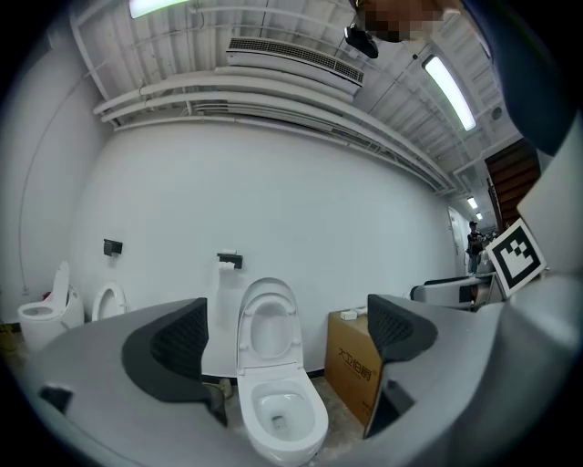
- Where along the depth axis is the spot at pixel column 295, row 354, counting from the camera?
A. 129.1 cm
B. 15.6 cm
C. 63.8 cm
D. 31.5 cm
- C
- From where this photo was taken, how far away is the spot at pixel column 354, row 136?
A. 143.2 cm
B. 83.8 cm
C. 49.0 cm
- A
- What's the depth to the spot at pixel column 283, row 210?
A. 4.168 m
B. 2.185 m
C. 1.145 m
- C
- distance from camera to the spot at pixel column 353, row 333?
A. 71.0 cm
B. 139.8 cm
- A
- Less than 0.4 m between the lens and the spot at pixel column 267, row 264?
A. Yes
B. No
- B
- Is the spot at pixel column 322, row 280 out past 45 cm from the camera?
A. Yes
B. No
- A
